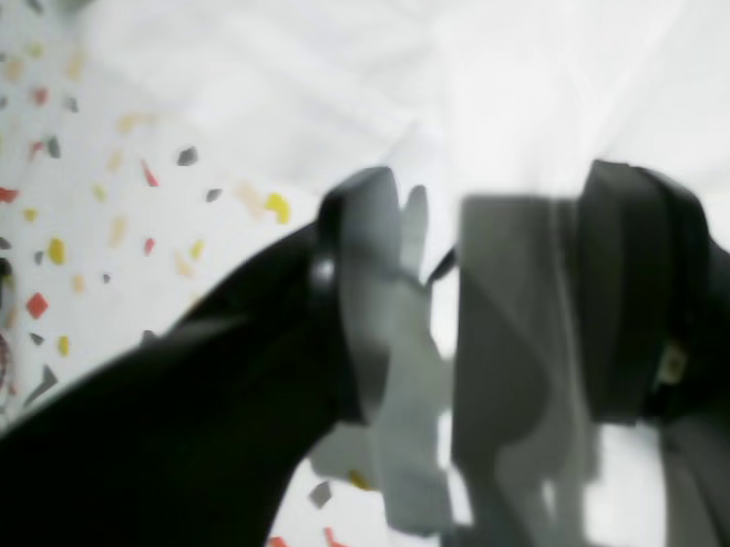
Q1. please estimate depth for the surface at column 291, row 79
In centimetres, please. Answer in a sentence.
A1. The surface at column 291, row 79 appears at a camera distance of 22.5 centimetres.

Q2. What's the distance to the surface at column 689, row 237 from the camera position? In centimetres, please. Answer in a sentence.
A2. The distance from the camera to the surface at column 689, row 237 comes out to 7.4 centimetres.

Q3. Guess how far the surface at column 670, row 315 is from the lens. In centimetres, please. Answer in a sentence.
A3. The camera sees the surface at column 670, row 315 at a depth of 7.4 centimetres.

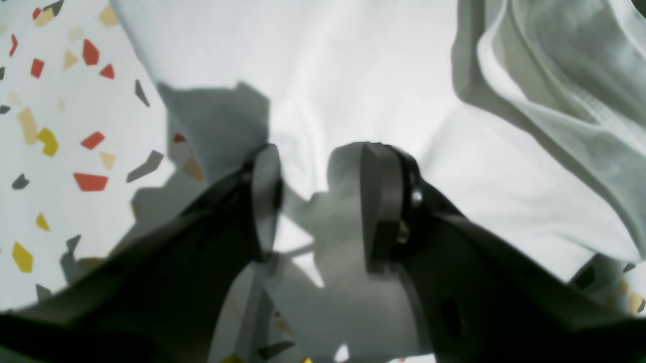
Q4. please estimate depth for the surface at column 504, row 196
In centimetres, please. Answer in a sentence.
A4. The surface at column 504, row 196 appears at a camera distance of 12.5 centimetres.

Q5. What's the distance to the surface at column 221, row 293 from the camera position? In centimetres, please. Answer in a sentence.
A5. The distance from the camera to the surface at column 221, row 293 comes out to 8.2 centimetres.

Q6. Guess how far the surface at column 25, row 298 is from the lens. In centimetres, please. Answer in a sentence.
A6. The camera sees the surface at column 25, row 298 at a depth of 12.8 centimetres.

